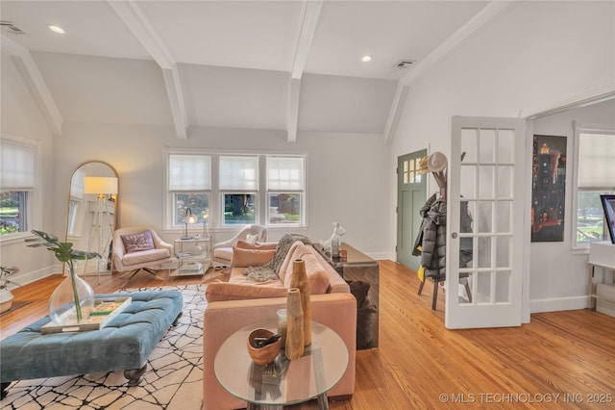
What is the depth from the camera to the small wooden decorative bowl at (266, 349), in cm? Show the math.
Edges: (263, 328), (263, 365)
Real size parallel to the image plane ~ 15.9 cm
Size in the image = 365 - 328 = 37 px
Focal length ~ 270 px
Distance = focal length * real size / size in the image = 270 * 15.9 / 37 = 116.0 cm
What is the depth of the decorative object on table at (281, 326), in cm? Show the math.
Edges: (282, 308), (282, 348)
Real size parallel to the image plane ~ 18.8 cm
Size in the image = 348 - 308 = 40 px
Distance = focal length * real size / size in the image = 270 * 18.8 / 40 = 126.9 cm
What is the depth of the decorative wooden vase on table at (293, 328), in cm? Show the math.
Edges: (294, 288), (294, 359)
Real size parallel to the image plane ~ 31.8 cm
Size in the image = 359 - 288 = 71 px
Distance = focal length * real size / size in the image = 270 * 31.8 / 71 = 120.9 cm
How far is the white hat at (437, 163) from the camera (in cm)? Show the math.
Edges: (427, 162), (448, 162)
Real size parallel to the image plane ~ 23.9 cm
Size in the image = 448 - 427 = 21 px
Distance = focal length * real size / size in the image = 270 * 23.9 / 21 = 307.3 cm
